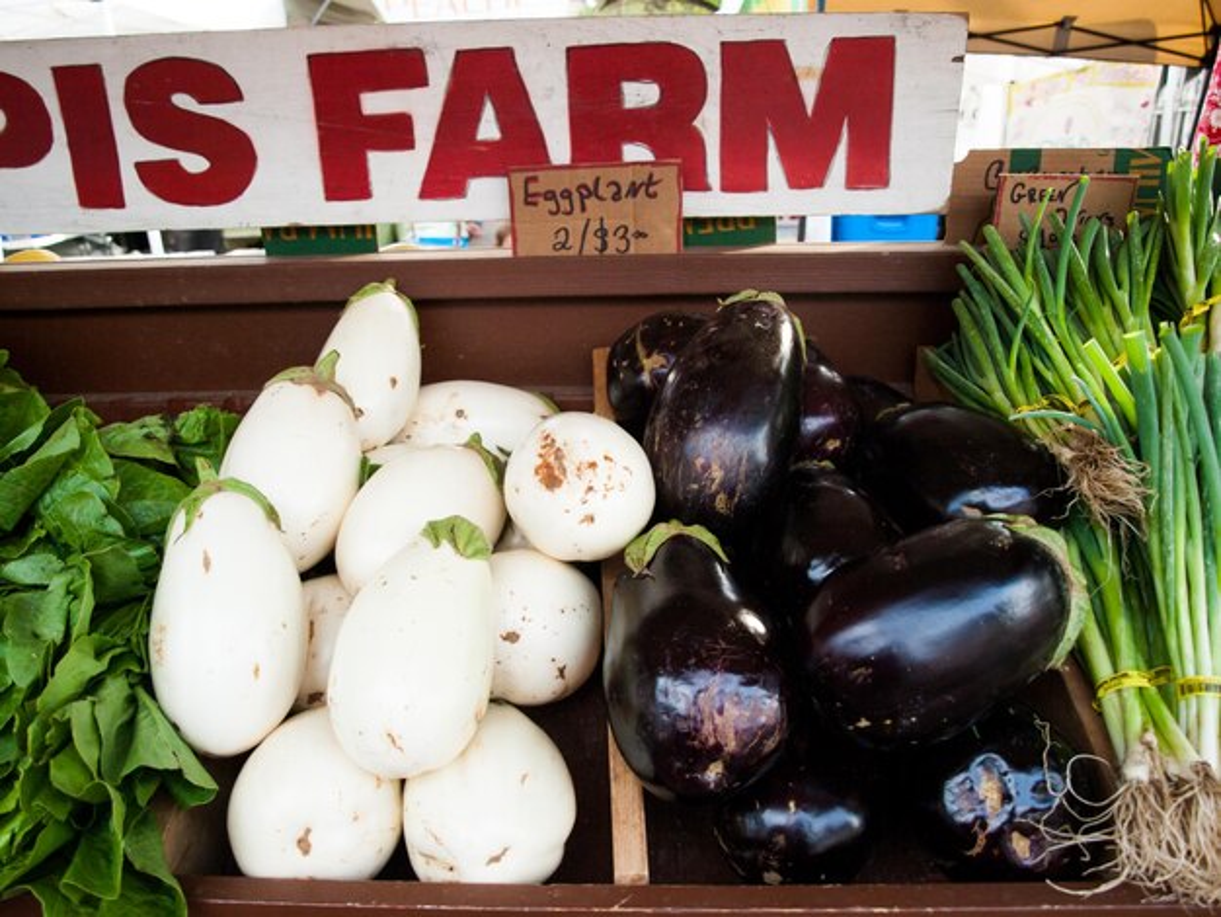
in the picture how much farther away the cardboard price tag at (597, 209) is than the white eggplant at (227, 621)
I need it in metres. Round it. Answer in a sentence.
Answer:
Taking the white eggplant at (227, 621) as the reference, the cardboard price tag at (597, 209) is farther away by 0.29m.
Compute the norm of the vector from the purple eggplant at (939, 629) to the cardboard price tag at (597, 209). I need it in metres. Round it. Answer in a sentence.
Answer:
The purple eggplant at (939, 629) and the cardboard price tag at (597, 209) sit about 0.48m from each other.
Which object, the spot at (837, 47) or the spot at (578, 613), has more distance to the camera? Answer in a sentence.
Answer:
Between the spot at (837, 47) and the spot at (578, 613), the object deeper in the scene is the spot at (837, 47).
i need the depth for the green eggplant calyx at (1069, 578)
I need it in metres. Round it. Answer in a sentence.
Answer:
The photo places the green eggplant calyx at (1069, 578) at a depth of 0.64m.
